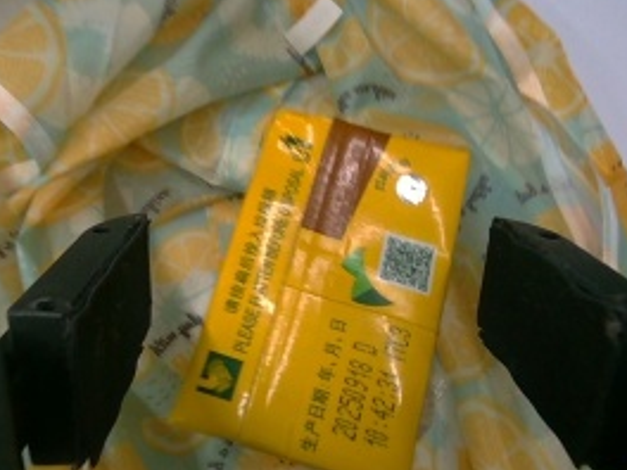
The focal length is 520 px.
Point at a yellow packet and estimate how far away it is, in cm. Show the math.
Location: (321, 316)
Opposite edges: (288, 457), (390, 133)
Span in pixels = sqrt((390 - 288)**2 + (457 - 133)**2) = 340 px
Actual span ~ 6.2 cm
Distance from the camera = focal length * actual span / span in pixels = 520 * 6.2 / 340 = 9.5 cm
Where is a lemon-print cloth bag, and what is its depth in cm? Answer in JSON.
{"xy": [155, 103], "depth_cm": 16.9}
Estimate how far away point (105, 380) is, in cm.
7.6
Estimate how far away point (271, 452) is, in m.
0.084
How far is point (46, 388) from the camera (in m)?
0.066
